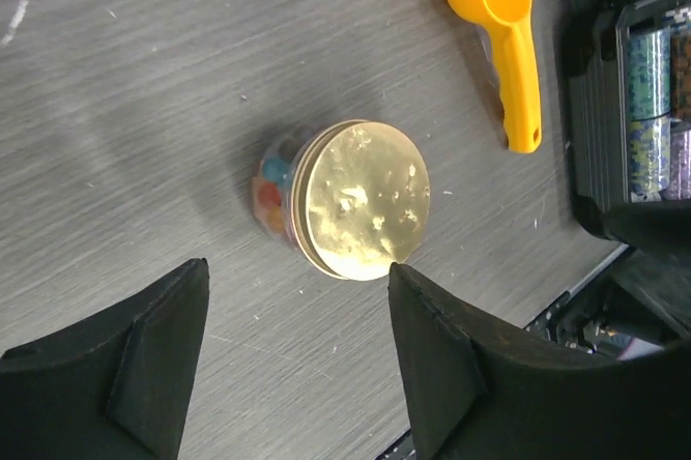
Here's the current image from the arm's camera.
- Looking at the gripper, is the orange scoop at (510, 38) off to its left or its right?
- right
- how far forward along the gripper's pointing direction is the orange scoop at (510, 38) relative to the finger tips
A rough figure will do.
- 207mm
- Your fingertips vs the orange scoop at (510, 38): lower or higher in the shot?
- lower
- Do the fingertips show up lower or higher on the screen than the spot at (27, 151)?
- lower
